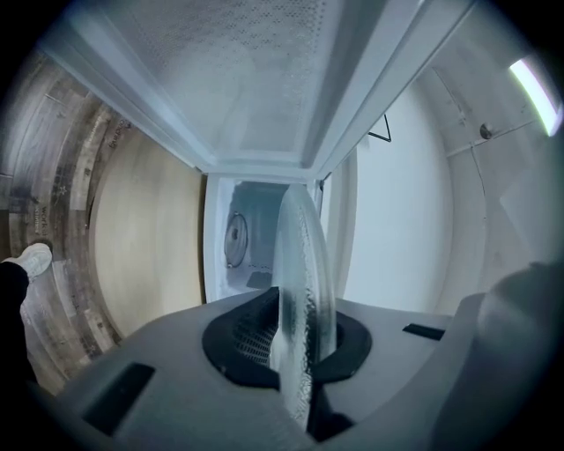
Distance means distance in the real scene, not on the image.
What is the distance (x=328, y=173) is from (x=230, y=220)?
291 mm

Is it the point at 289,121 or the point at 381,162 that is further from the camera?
the point at 381,162

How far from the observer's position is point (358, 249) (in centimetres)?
89.3

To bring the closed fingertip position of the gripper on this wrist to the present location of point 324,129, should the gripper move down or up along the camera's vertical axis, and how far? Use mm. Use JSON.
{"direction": "up", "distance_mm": 145}

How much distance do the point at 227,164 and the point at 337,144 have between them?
16.8 centimetres

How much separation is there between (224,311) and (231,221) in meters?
0.336

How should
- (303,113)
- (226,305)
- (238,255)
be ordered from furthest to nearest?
(238,255) > (303,113) > (226,305)

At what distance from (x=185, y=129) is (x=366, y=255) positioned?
1135 mm

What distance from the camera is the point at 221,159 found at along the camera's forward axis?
0.191m

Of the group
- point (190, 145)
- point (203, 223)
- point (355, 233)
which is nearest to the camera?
point (190, 145)

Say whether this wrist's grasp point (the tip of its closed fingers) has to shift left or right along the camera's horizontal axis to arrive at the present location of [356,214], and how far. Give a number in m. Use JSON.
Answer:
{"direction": "right", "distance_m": 0.530}

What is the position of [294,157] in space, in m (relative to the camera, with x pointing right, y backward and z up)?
(0.017, -0.176, 0.094)

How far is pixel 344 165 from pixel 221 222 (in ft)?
3.610

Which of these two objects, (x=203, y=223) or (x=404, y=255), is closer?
(x=203, y=223)

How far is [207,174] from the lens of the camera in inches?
9.61

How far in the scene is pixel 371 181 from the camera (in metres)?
0.894

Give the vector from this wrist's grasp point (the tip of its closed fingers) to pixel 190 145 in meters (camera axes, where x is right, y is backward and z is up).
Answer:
(-0.128, -0.029, 0.156)

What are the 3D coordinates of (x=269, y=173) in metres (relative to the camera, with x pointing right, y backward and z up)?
(-0.023, -0.222, 0.089)

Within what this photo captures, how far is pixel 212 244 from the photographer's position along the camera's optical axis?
10.03 inches

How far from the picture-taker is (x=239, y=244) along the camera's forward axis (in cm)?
44.6

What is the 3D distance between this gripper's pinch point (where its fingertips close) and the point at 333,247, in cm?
99.9

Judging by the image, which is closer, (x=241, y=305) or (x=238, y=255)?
(x=241, y=305)

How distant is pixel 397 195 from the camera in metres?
0.900

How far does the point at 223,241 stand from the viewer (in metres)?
0.329

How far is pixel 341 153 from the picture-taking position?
0.466 ft

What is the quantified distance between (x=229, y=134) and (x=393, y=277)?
1399 millimetres

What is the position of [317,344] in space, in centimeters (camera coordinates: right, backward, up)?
(2.0, -6.0, -7.0)
